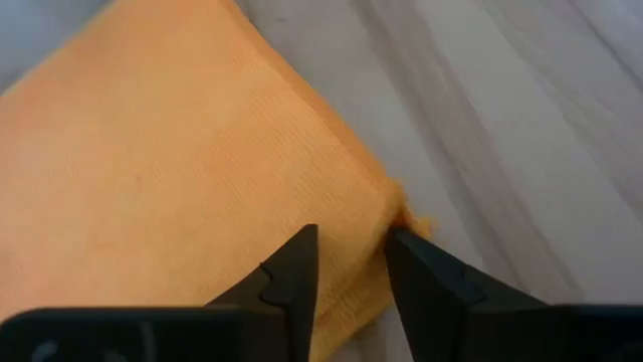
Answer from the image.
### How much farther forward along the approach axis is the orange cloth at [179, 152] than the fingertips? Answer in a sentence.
It's 4.0 cm.

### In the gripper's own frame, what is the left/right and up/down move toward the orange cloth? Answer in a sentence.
Shift it 7.3 cm to the left and 2.0 cm up.

